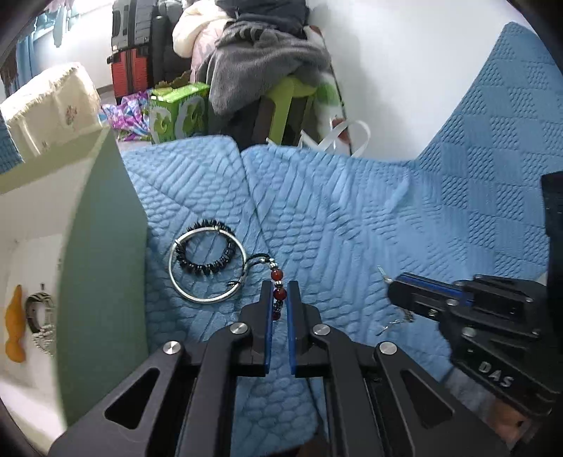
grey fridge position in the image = grey fridge not visible
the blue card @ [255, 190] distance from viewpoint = not in this picture
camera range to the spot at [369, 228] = 245 millimetres
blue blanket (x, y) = [352, 218]
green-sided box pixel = [102, 267]
